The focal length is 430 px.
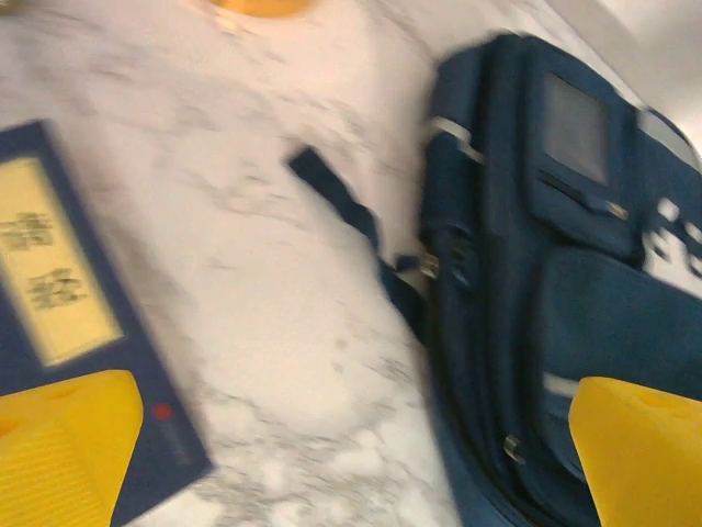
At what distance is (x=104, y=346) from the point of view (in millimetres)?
198

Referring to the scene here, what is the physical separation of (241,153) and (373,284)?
12.3cm

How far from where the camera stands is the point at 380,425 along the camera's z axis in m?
0.275

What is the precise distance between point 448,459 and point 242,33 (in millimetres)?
320

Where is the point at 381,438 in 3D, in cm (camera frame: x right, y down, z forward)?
(2.0, 11.3, 27.3)

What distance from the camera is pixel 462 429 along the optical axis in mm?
258

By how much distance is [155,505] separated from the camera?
194mm

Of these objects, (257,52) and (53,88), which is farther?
(257,52)

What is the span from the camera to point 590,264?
0.303 meters

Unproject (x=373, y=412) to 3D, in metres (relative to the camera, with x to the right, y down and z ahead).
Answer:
(0.015, 0.097, 0.275)

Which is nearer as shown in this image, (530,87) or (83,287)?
(83,287)

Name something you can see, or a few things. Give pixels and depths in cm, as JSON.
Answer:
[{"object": "yellow label", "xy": [49, 275], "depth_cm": 19.4}, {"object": "loose strap", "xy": [340, 209], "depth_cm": 29.1}]

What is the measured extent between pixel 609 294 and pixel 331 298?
198 millimetres

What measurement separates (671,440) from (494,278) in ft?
0.748

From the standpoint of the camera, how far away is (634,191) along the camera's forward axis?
0.362m

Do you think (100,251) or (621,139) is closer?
(100,251)

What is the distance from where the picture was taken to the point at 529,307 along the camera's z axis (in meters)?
0.280

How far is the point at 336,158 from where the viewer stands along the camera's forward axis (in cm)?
30.8
